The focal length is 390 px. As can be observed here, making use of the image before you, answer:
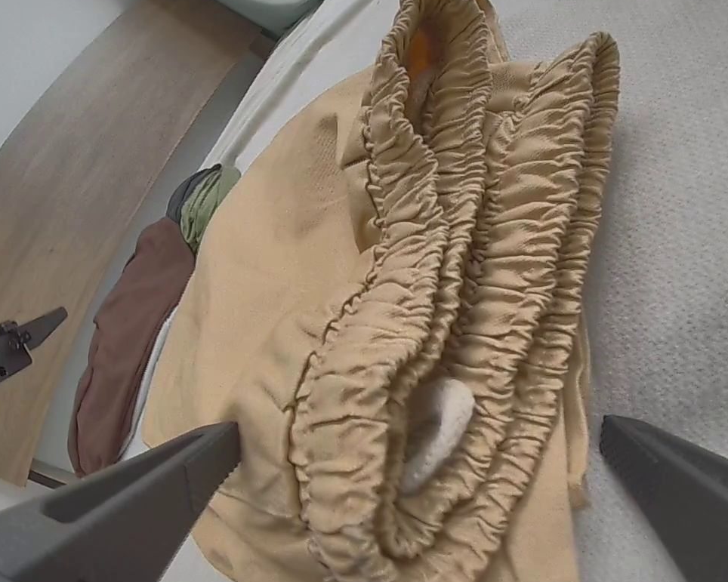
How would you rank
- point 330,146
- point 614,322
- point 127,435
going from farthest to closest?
point 127,435
point 330,146
point 614,322

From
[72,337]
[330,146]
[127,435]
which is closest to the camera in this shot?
[330,146]

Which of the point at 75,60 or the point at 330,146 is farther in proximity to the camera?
the point at 75,60

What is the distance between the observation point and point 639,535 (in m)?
0.055

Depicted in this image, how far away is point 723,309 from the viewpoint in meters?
0.055

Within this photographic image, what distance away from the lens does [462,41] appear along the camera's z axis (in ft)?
0.314

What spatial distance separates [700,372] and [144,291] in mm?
548

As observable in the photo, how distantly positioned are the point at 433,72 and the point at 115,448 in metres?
0.495

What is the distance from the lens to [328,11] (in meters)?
0.737

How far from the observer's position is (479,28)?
0.095 m

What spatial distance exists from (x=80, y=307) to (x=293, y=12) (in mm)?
1025

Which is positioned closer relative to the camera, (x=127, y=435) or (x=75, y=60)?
(x=127, y=435)

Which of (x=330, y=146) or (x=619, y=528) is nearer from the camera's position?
(x=619, y=528)

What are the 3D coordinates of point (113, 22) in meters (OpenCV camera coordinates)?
(-0.781, -0.758, 0.901)

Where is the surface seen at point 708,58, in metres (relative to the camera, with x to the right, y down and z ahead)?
(0.090, -0.059, 0.066)

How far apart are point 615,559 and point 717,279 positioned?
5.7 cm

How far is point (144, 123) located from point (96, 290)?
46.5cm

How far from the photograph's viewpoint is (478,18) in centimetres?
9.5

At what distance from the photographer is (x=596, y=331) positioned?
77 millimetres

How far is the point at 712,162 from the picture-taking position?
0.063 m

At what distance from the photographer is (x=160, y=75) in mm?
984

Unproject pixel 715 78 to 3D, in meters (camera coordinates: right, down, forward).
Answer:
(0.088, -0.051, 0.065)

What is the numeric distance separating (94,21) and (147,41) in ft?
0.606
